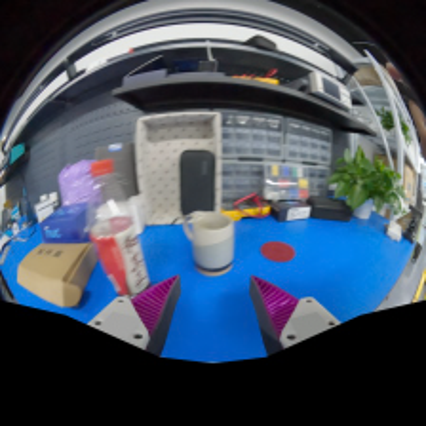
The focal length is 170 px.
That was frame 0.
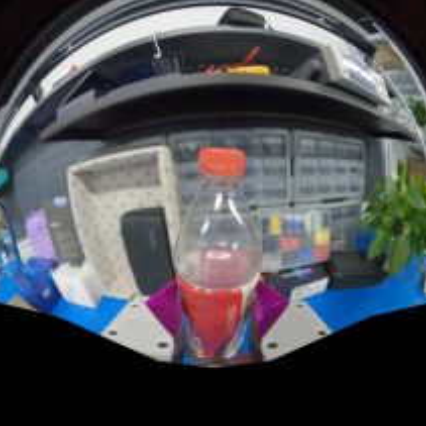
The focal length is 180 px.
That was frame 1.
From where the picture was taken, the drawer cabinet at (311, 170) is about 38.1 cm away.
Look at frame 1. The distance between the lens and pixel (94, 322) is 28.2 cm.
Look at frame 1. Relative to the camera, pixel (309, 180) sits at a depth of 38.9 cm.
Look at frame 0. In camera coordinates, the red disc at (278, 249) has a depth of 38.8 cm.
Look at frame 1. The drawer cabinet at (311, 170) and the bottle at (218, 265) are 40.2 cm apart.
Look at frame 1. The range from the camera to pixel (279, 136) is 35.6 cm.
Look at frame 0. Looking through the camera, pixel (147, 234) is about 46.6 cm away.
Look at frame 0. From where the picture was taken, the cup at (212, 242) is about 28.4 cm away.
